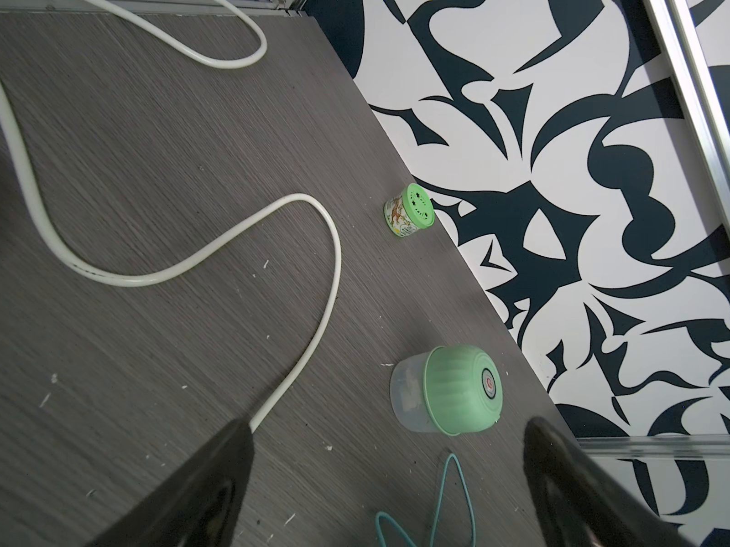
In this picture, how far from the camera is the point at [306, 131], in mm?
413 mm.

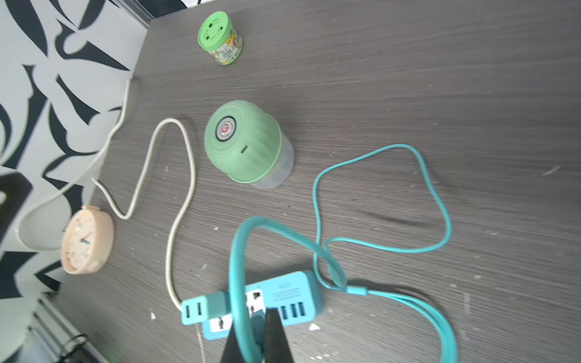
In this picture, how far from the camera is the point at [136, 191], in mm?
475 mm.

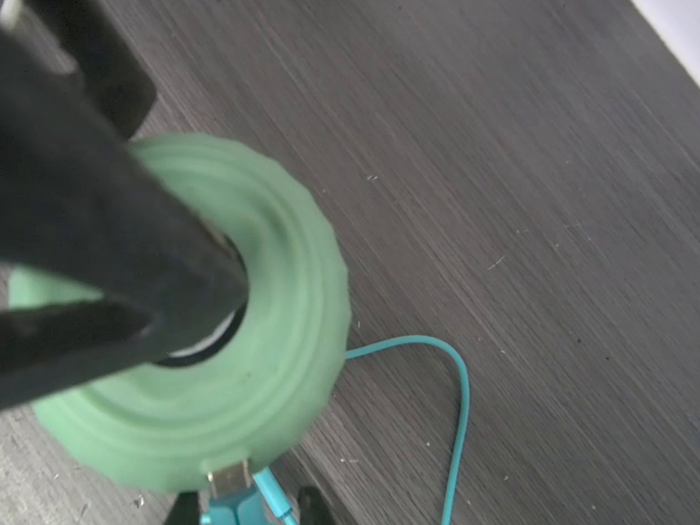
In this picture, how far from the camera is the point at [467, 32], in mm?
256 mm.

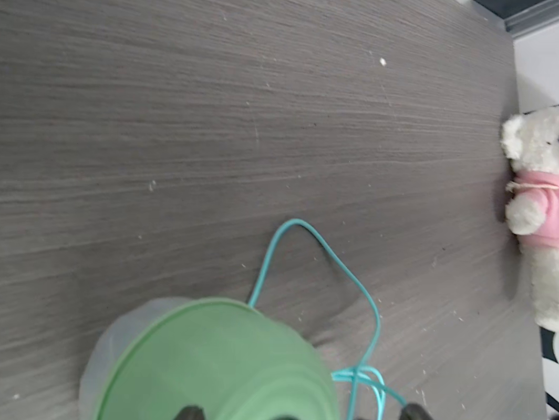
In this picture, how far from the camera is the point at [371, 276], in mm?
319 mm.

